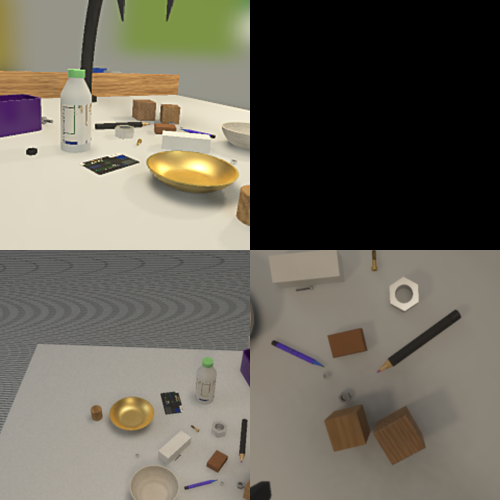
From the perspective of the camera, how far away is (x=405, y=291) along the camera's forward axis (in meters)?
0.327

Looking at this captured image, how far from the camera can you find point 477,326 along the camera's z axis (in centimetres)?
32.0

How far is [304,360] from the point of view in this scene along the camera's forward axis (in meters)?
0.357

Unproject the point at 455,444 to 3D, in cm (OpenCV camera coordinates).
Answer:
(12.8, 11.0, 34.5)

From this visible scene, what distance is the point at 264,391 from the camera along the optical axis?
0.370 metres

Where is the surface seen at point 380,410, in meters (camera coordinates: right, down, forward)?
(0.009, 0.056, 0.352)

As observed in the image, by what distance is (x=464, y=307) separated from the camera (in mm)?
320

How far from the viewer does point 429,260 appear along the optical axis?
1.044ft

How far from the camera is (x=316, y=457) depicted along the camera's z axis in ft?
1.227

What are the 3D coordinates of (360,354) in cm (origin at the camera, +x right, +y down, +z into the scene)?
(-2.2, -3.0, 34.6)

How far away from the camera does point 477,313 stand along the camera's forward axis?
1.044 ft

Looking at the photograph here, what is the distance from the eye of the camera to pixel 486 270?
1.018 ft
